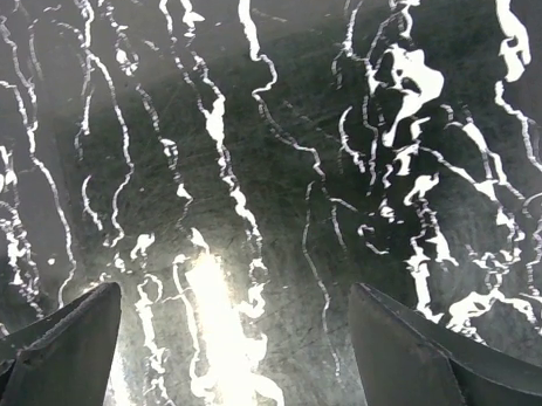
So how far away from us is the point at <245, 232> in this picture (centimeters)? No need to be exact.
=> 31
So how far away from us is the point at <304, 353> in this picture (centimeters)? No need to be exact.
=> 30
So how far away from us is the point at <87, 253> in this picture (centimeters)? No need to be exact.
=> 33
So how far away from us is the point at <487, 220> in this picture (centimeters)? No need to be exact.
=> 27
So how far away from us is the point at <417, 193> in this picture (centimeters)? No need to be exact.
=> 28
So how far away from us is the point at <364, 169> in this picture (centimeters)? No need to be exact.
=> 29
